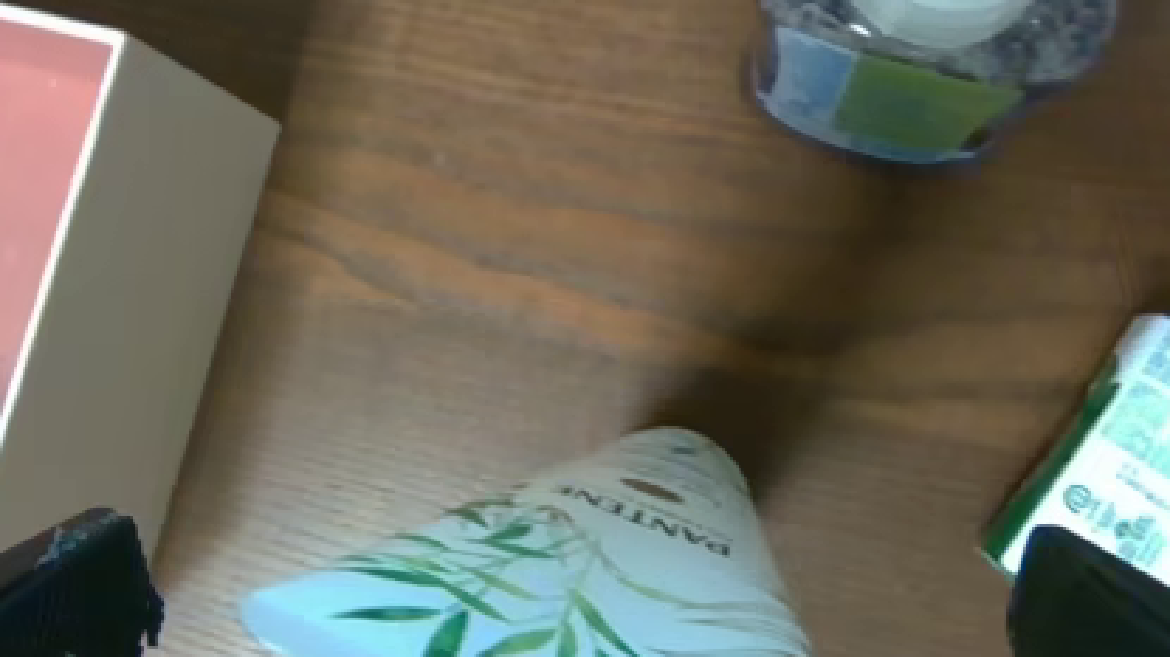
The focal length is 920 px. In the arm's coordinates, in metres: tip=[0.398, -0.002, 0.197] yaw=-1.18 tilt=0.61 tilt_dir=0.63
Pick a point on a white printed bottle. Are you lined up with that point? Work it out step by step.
White printed bottle: pixel (570, 621)
Going straight down, the gripper lands at: (620, 530)
Gap right in the picture ≈ -0.005 m
Gap up in the picture ≈ -0.009 m
Picture right, in the arm's axes = (cos(yaw), sin(yaw)) = (cos(-1.18), sin(-1.18)) = (0.381, -0.925)
Picture up, in the arm's axes = (-sin(yaw), cos(yaw)) = (0.925, 0.381)
Move = gap right × picture right + gap up × picture up = -0.005 × (0.381, -0.925) + (-0.009) × (0.925, 0.381) = (-0.010, 0.001) m
Target = tip + move = (0.398, -0.002) + (-0.010, 0.001) = (0.388, -0.001) m
Length of the move = √((-0.010)² + 0.001²) = 0.010 m
Lined up (within 0.02 m)? 0.010 < 0.02, so yes
